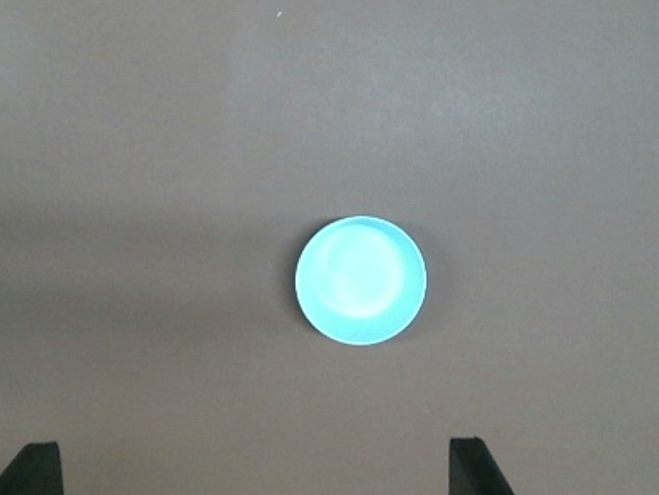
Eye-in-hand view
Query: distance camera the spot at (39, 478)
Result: From where the picture was taken, the spot at (39, 478) is about 14 cm away.
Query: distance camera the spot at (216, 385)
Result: From where the picture was taken, the spot at (216, 385) is about 66 cm away.
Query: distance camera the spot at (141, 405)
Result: From where the picture was taken, the spot at (141, 405) is about 66 cm away.
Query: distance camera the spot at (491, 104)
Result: From where the picture was taken, the spot at (491, 104) is about 62 cm away.
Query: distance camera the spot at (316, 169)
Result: From where the picture was taken, the spot at (316, 169) is about 63 cm away.
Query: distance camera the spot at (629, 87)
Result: From where the picture was taken, the spot at (629, 87) is about 63 cm away.
